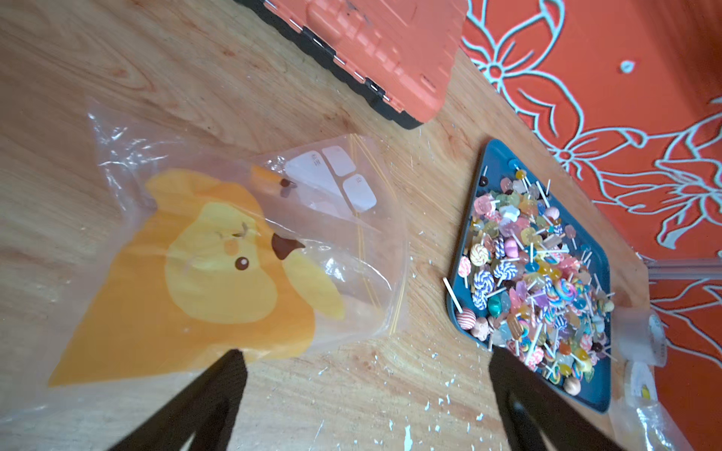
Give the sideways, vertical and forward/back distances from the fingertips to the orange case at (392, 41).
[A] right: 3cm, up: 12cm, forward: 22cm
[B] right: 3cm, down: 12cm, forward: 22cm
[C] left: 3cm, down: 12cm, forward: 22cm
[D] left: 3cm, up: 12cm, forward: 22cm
A
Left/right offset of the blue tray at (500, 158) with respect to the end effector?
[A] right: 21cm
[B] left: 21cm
A
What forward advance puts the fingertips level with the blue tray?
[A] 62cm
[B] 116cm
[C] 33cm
C
